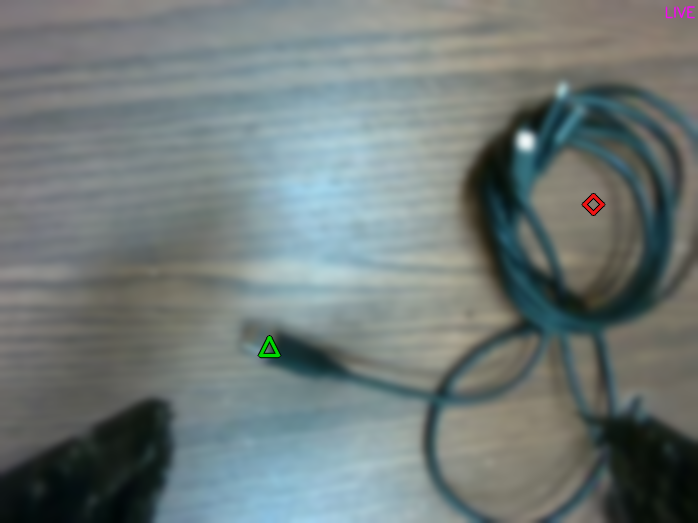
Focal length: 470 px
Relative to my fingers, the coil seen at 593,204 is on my right.
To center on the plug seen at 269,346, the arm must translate left.
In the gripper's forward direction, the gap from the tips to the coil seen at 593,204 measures 0.19 meters.
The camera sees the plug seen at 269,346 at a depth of 0.22 meters.
